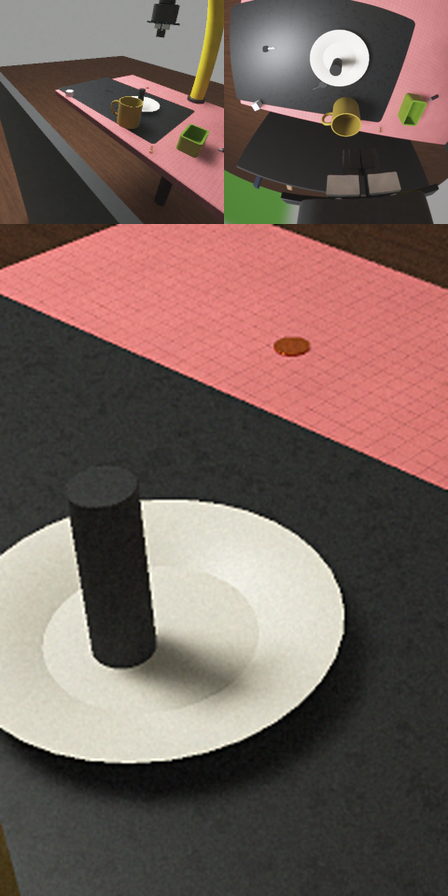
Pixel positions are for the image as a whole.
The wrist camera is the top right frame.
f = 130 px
- which closer to fingertip, the bin @ column 414, row 110 or the mug @ column 344, row 121
(a) the bin (b) the mug
- (b) the mug
- Do I correct left or right to get aligned with the cylinder @ column 336, row 67?
(a) right (b) left
- (b) left
- With 40 cm more along my pointing direction, would I still be short of the cylinder @ column 336, row 67?
(a) Yes (b) No
- (b) No
